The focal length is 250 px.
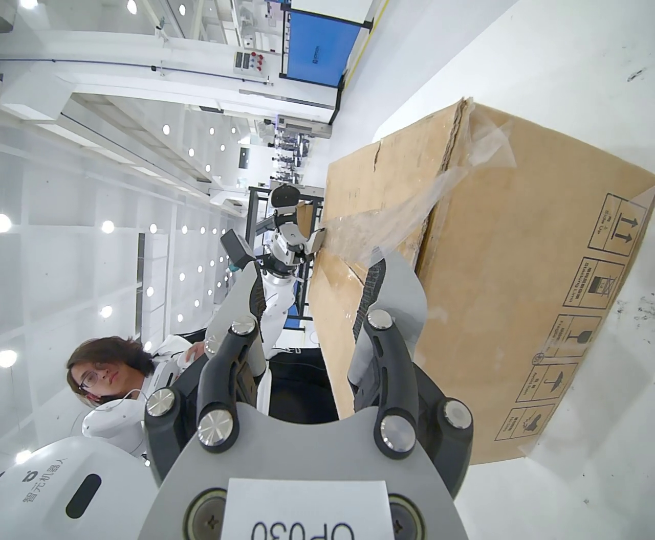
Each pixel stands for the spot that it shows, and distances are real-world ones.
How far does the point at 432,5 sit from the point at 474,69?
6.328 feet

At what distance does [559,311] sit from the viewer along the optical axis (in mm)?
148

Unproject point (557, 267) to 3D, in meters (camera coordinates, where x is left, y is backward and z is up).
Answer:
(-0.151, -0.139, -0.002)

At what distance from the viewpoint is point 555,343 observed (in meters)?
0.156

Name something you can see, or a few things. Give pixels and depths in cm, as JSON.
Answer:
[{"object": "box", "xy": [511, 286], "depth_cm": 13.9}]

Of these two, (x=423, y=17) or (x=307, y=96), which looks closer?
(x=423, y=17)

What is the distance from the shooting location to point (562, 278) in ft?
0.465

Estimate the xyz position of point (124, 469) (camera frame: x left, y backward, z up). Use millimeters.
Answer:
(301, -360, -326)

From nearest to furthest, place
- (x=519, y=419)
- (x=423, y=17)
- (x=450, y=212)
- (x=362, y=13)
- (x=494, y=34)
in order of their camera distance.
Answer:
1. (x=450, y=212)
2. (x=519, y=419)
3. (x=494, y=34)
4. (x=423, y=17)
5. (x=362, y=13)

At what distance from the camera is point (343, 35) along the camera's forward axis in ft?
9.837

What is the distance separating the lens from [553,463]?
17.2cm

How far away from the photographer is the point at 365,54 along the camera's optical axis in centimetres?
289.0

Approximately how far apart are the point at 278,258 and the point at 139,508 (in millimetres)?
434

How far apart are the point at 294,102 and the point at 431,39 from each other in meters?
3.051

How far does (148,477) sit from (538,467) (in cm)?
52.3

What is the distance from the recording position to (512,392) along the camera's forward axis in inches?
6.46

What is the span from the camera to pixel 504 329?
14.8 cm

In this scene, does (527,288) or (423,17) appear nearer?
(527,288)
